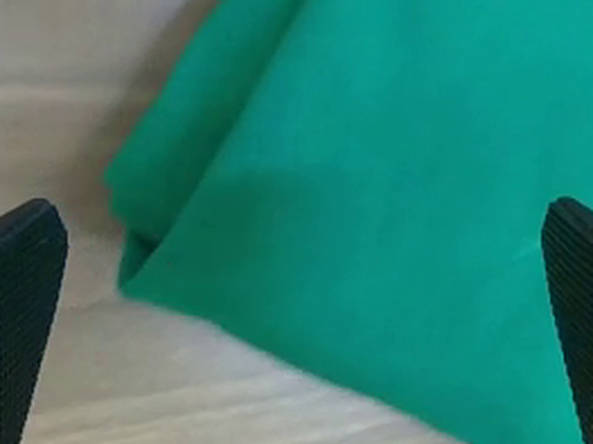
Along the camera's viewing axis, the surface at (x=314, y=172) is 0.229 meters out.
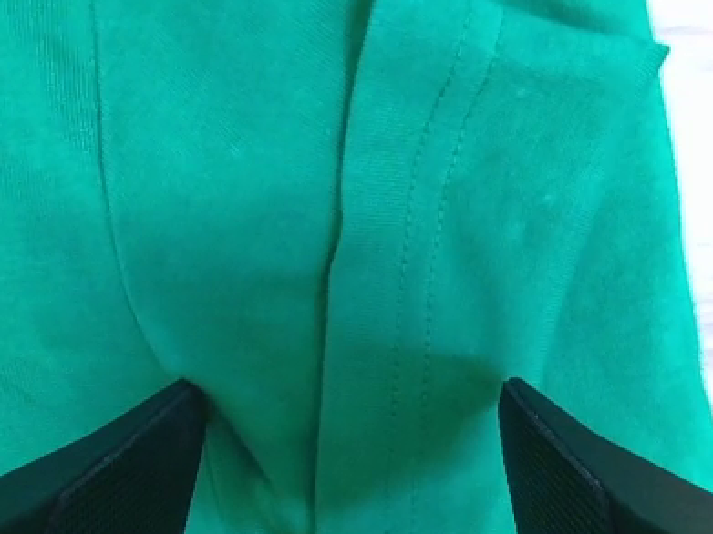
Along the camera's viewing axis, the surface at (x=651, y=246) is 0.153 meters out.
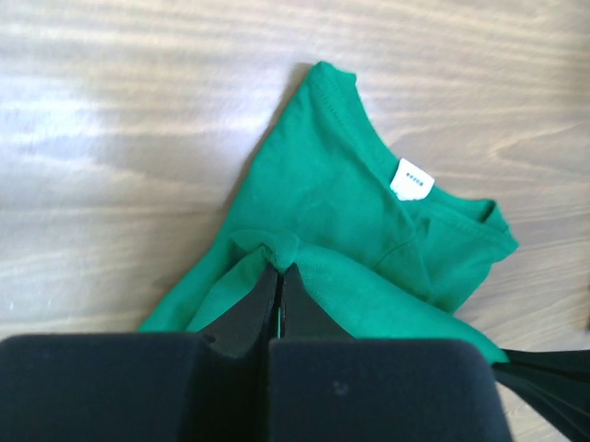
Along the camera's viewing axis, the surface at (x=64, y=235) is 0.174 meters out.
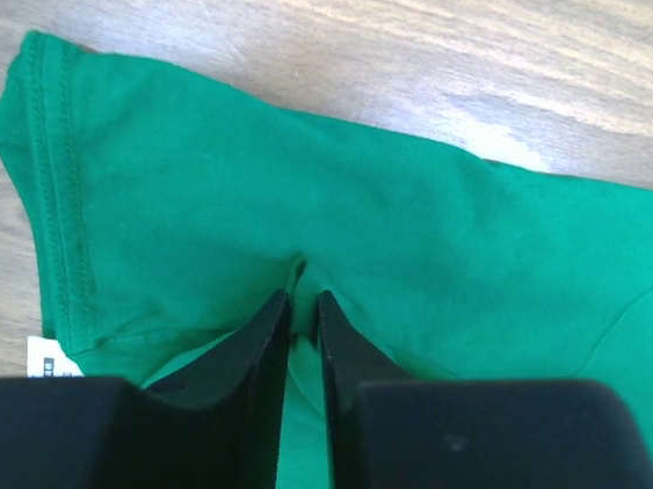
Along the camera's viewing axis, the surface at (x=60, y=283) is 0.149 meters out.
